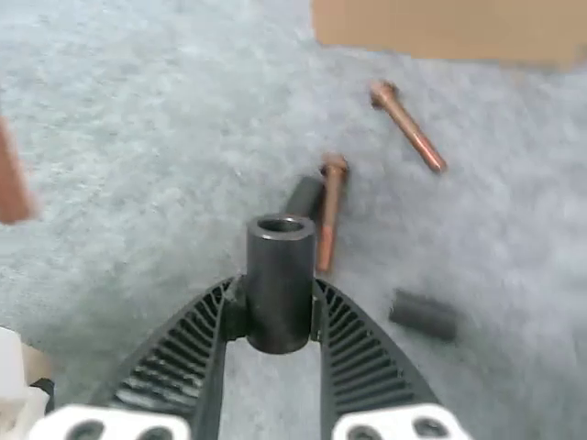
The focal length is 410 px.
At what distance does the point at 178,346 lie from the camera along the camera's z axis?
0.095m

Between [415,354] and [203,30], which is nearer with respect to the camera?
[415,354]

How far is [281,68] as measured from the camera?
0.323 m

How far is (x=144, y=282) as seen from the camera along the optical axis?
254 mm

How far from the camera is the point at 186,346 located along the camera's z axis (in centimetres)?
9.7

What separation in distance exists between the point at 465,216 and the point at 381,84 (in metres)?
0.106

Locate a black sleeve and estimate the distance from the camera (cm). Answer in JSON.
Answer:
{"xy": [280, 258], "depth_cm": 11.1}

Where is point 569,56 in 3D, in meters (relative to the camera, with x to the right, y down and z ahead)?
(0.176, -0.109, 0.273)

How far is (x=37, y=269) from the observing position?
0.267 meters

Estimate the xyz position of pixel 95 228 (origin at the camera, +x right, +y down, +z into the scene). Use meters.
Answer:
(-0.137, 0.006, 0.276)

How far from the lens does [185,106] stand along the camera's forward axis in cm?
31.7

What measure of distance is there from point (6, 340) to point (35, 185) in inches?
5.21

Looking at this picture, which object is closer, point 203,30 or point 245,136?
point 245,136

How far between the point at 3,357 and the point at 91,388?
0.048 m

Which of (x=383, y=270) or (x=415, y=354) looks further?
(x=383, y=270)

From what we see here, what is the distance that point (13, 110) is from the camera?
0.339 m

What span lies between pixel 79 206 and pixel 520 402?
0.290 metres

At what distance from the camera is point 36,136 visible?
1.058 feet
